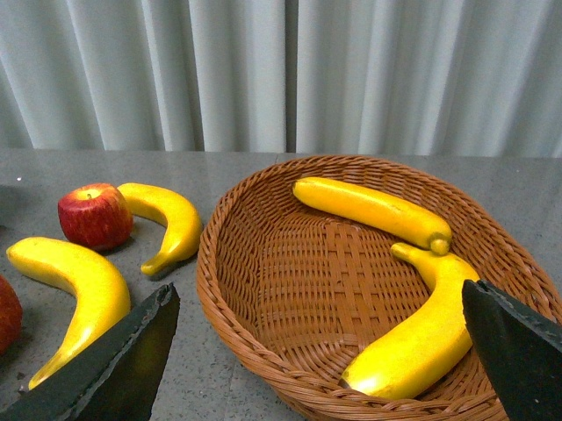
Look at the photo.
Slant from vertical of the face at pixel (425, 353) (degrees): 69 deg
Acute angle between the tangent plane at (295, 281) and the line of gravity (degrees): 89 deg
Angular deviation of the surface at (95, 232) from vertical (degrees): 6 deg
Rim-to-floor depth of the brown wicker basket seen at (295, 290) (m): 0.058 m
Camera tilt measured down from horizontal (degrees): 29 deg
